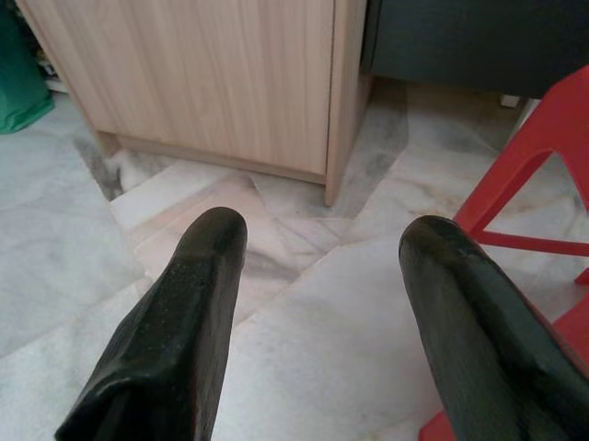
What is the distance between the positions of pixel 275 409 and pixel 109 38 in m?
0.67

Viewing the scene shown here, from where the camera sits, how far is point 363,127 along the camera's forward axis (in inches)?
38.00

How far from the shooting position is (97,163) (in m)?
0.90

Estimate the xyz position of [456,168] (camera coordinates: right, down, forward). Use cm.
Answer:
(36.9, -11.7, 87.2)

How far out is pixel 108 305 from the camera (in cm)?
67.3

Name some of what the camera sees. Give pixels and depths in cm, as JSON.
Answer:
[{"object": "floor", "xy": [304, 341], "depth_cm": 62.1}]

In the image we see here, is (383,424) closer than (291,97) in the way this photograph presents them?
Yes

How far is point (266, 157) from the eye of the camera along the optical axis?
29.66 inches

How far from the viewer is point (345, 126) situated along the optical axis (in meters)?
0.72

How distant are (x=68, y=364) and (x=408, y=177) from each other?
747 millimetres

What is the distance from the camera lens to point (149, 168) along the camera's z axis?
88.6 cm

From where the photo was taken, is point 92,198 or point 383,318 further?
point 92,198

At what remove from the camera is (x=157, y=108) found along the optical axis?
74.0 cm

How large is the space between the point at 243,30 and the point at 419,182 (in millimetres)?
497

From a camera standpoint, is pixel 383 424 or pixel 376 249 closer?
pixel 383 424

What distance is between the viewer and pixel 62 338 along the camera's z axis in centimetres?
63.6

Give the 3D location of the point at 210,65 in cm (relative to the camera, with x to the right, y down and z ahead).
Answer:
(-14.5, -25.6, 62.7)

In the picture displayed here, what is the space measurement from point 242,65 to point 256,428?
21.82 inches
